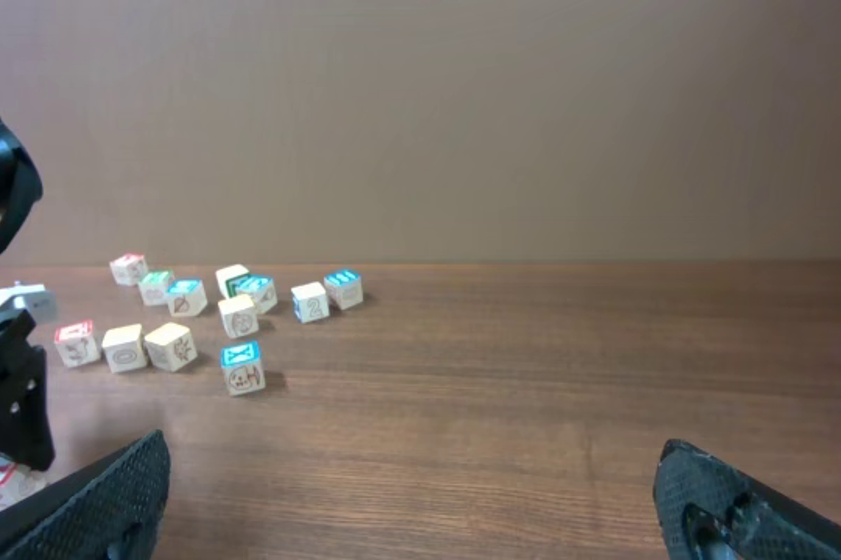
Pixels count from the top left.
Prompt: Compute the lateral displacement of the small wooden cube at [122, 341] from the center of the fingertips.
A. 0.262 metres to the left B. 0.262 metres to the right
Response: A.

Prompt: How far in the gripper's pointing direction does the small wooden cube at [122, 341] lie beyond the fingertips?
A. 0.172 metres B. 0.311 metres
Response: B.

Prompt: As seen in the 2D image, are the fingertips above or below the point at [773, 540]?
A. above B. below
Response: A.

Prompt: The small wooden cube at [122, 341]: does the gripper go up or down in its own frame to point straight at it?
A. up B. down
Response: B.

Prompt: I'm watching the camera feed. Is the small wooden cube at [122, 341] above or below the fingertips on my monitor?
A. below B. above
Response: B.

